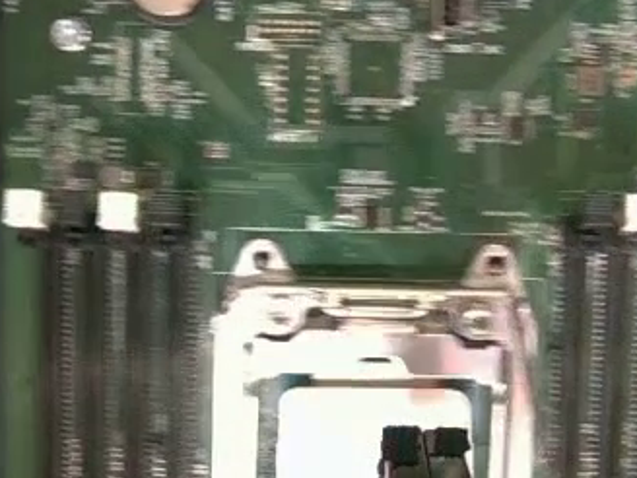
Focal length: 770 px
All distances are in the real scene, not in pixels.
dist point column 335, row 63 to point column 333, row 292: 5.4 centimeters
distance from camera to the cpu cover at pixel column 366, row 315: 18.2 centimeters
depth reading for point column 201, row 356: 19.0 centimeters
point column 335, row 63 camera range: 18.1 centimeters
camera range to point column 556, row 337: 18.5 centimeters
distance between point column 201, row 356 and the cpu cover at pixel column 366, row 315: 4.1 centimeters
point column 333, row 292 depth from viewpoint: 18.2 centimeters
